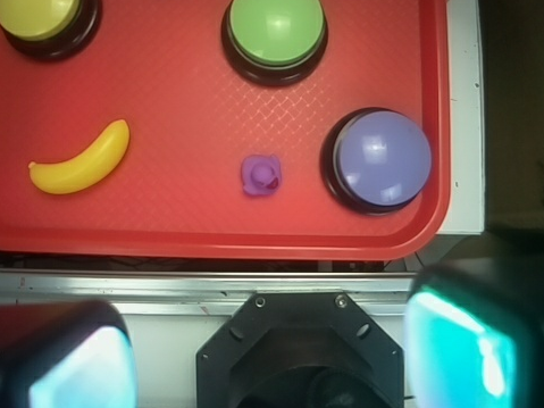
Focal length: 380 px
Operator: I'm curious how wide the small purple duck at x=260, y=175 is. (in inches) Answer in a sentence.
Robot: The real-world width of the small purple duck at x=260, y=175 is close to 1.2 in.
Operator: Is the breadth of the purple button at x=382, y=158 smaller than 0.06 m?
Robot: no
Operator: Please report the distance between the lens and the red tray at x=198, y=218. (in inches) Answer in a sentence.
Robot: The red tray at x=198, y=218 has a depth from the camera of 11.9 in.
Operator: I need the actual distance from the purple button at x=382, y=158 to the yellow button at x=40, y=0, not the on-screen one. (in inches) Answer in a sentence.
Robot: The estimated distance from the yellow button at x=40, y=0 to the purple button at x=382, y=158 is 11.4 in.
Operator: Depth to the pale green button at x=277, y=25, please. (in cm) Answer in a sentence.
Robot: The z-distance from the camera to the pale green button at x=277, y=25 is 27.9 cm.
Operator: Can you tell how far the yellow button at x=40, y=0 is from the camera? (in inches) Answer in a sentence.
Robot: The estimated depth of the yellow button at x=40, y=0 from the camera is 10.8 in.
